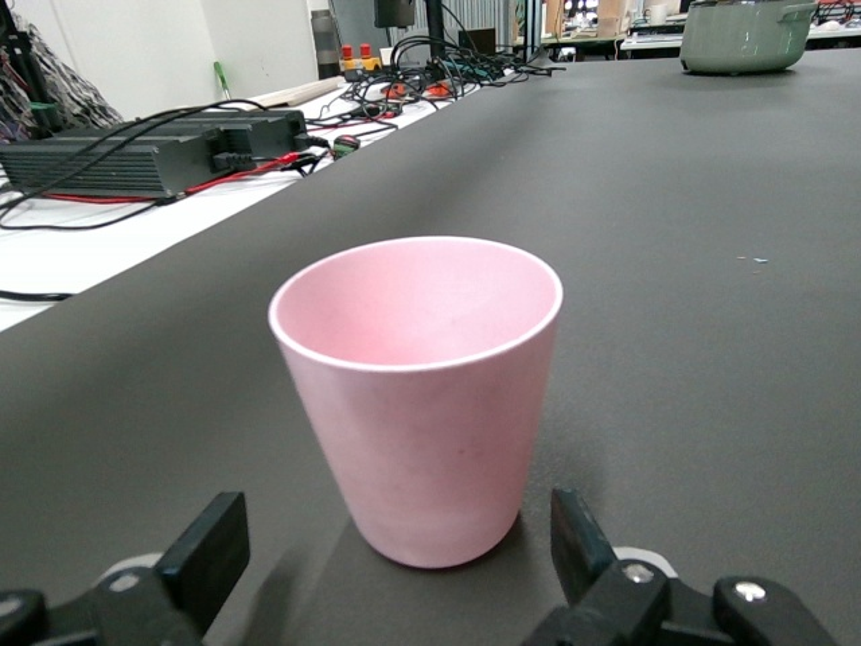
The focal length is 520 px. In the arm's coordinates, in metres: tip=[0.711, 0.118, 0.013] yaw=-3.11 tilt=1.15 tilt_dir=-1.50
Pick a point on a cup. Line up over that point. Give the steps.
Cup: pixel (420, 390)
Where the gripper would land: (404, 540)
Offset right in the image ≈ 0.013 m
Offset up in the image ≈ -0.023 m, ignoring height (the point only appears above the landing spot because of the viewpoint)
Image right, in the arm's axes = (cos(yaw), sin(yaw)) = (cos(-3.11), sin(-3.11)) = (-1.000, -0.032)
Image up, in the arm's axes = (-sin(yaw), cos(yaw)) = (0.032, -1.000)
Move = offset right · image right + offset up · image up = 0.013 · (-1.000, -0.032) + (-0.023) · (0.032, -1.000) = (-0.014, 0.023) m
New position = tip + move = (0.711, 0.118) + (-0.014, 0.023) = (0.697, 0.141) m
Length of the move = √((-0.014)² + 0.023²) = 0.027 m
Lined up before the move (within 0.02 m)? 0.027 ≥ 0.02, so no
